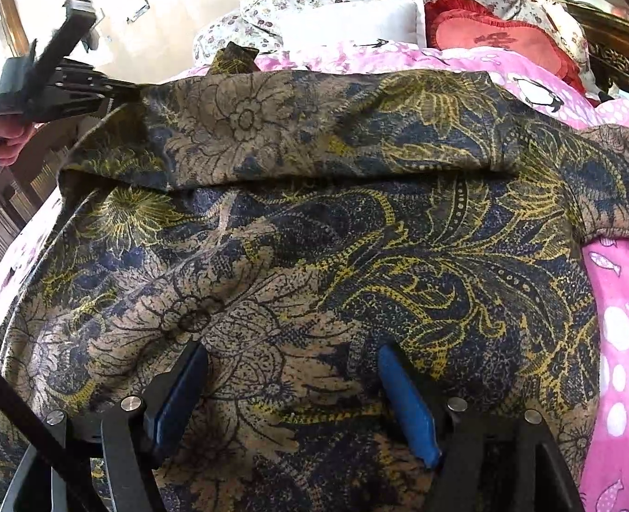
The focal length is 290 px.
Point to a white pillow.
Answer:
[353, 19]

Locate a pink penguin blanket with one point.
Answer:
(627, 322)

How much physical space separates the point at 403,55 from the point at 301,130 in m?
0.215

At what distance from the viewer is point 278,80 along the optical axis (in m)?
0.184

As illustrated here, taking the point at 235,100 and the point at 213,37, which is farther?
the point at 213,37

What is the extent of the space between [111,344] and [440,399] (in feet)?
0.496

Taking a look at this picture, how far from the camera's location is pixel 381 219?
14.8cm

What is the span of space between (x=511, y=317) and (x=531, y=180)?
7.8 cm

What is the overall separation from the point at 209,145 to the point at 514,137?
0.202 m

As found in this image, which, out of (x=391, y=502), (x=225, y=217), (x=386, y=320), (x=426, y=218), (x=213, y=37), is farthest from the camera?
(x=213, y=37)

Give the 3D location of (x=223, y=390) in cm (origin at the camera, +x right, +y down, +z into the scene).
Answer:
(-3.4, 5.1, 9.6)

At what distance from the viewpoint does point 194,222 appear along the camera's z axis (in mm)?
195

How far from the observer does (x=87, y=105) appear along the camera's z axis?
171mm

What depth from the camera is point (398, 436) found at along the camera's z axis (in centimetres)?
7.8

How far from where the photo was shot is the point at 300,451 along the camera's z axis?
82mm

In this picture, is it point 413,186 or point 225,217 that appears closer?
point 413,186

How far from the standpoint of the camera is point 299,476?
0.248 ft

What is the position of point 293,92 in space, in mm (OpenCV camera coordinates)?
(-12, -114, 176)

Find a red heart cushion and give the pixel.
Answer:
(497, 37)

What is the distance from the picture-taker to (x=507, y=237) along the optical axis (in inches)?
4.68
